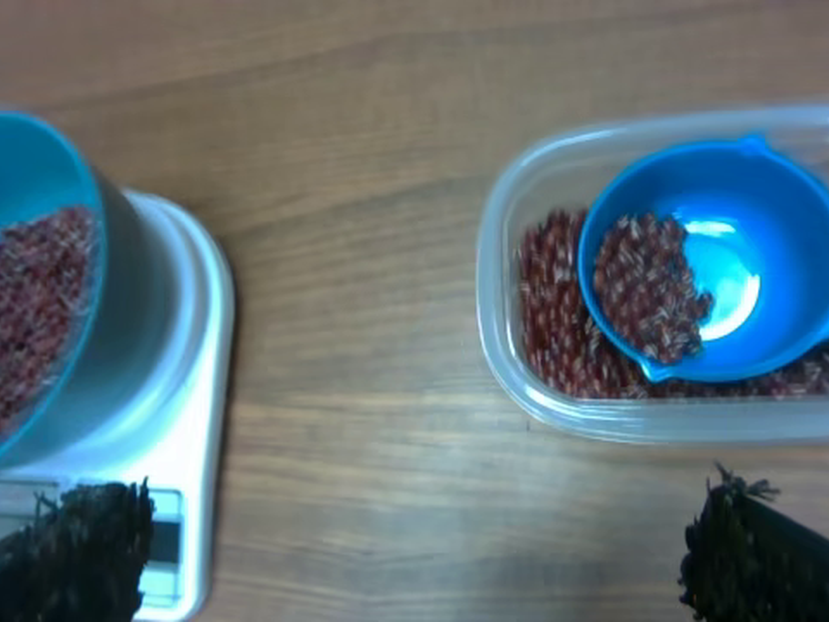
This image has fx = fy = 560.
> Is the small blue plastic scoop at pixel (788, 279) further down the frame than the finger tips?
No.
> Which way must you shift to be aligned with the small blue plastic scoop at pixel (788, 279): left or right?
Right.
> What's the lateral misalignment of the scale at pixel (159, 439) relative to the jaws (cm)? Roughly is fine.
Left by 14 centimetres.
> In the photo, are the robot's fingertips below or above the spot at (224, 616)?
Above.
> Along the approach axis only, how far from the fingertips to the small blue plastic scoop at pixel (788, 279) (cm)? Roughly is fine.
12 centimetres.
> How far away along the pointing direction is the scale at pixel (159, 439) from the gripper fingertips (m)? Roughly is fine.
0.16 metres.
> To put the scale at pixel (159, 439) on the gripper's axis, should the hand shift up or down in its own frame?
Down.
